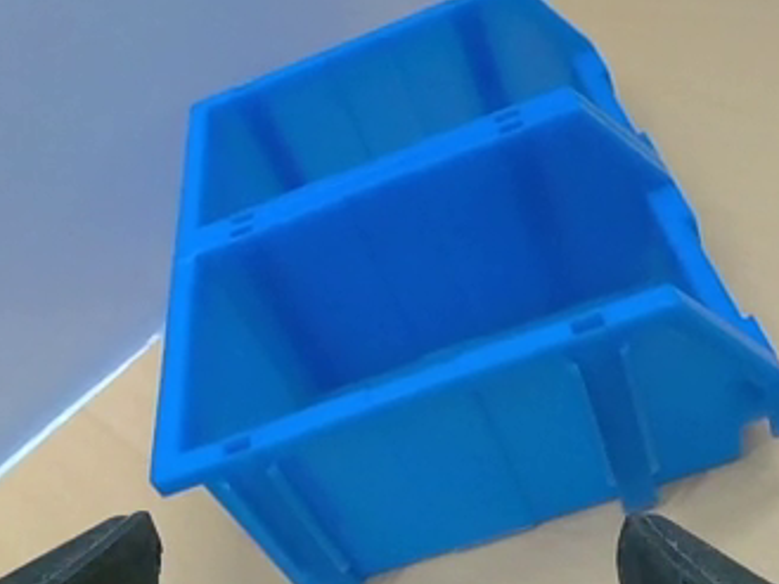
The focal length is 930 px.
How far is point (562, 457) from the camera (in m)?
0.374
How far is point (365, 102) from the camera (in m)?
0.552
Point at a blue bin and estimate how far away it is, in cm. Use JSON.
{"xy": [455, 332], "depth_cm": 49.2}
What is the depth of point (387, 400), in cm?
33.1
